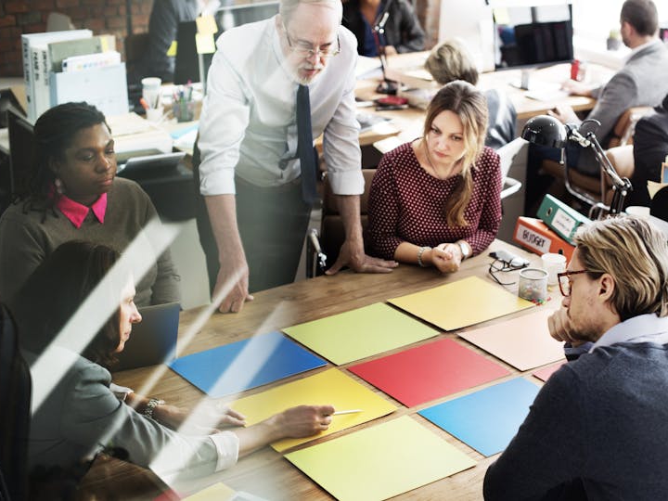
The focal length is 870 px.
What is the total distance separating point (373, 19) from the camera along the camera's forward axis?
4.81 m

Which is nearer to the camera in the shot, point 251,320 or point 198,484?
point 198,484

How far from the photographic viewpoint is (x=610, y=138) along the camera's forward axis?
3.95 m

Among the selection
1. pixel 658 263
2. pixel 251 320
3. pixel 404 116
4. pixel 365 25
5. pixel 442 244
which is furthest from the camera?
pixel 365 25

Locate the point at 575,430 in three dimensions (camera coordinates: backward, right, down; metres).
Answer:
(-1.35, 0.37, 0.28)

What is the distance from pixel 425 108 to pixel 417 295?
1.92 m

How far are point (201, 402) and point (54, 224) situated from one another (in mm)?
455

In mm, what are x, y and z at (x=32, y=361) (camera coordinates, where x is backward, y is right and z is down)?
(-1558, -536, 198)

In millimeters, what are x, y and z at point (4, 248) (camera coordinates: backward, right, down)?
(-1556, -587, -4)

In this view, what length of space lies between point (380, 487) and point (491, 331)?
641 mm

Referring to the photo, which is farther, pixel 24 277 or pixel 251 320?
pixel 251 320

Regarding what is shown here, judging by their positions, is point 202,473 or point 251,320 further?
point 251,320

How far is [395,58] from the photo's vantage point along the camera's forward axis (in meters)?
4.73

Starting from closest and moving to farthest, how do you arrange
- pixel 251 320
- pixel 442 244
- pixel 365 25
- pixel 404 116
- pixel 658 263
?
1. pixel 658 263
2. pixel 251 320
3. pixel 442 244
4. pixel 404 116
5. pixel 365 25

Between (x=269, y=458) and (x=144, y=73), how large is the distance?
97 centimetres

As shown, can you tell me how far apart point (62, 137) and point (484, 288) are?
3.75ft

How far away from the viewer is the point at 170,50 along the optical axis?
6.43 feet

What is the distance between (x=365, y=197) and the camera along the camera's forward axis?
2.60 meters

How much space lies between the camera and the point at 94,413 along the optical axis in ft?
5.04

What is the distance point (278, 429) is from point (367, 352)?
37 centimetres

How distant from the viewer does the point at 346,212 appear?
2.49 meters

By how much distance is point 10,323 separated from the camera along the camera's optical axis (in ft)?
5.11

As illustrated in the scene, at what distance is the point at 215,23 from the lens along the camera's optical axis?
2.22 metres
